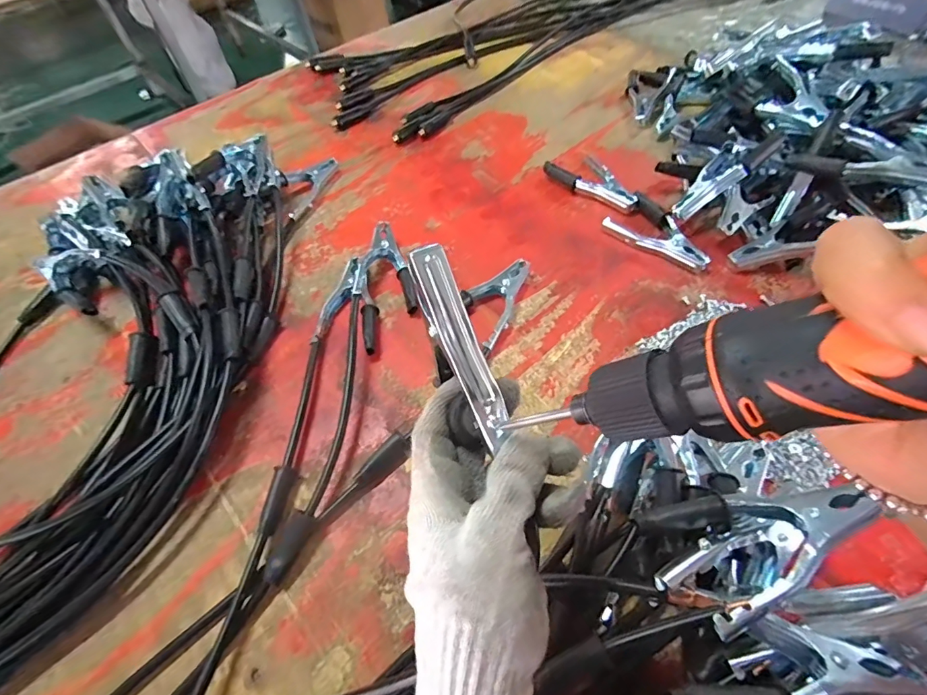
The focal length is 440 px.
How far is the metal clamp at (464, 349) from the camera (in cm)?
23.0
